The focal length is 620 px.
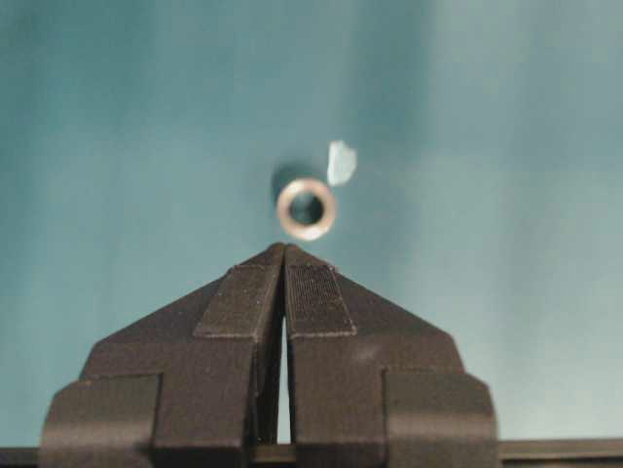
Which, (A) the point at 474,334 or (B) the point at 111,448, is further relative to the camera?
(A) the point at 474,334

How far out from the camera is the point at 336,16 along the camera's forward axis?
0.255 m

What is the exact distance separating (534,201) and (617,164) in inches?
1.54

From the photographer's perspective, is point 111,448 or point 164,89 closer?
point 111,448

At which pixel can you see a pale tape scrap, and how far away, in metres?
(341, 163), 0.262 metres

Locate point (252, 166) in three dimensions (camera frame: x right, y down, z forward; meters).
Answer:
(-0.020, -0.027, 0.261)

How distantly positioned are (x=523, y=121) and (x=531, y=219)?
0.042 m

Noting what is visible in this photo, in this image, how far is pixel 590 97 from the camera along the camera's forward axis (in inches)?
10.31

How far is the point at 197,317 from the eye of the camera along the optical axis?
0.089m

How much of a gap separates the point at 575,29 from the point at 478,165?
69 mm

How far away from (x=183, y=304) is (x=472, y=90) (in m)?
0.200

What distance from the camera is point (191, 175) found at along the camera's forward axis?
26.1 cm

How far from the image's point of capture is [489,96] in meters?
0.260

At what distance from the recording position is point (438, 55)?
25.8 centimetres

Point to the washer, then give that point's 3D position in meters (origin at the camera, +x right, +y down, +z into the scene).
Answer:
[307, 207], at (0.003, -0.010, 0.264)

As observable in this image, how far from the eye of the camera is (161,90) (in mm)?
256

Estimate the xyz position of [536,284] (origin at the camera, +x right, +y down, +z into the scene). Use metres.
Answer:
(0.104, 0.024, 0.271)

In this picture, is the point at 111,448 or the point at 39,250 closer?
the point at 111,448

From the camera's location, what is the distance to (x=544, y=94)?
0.261m
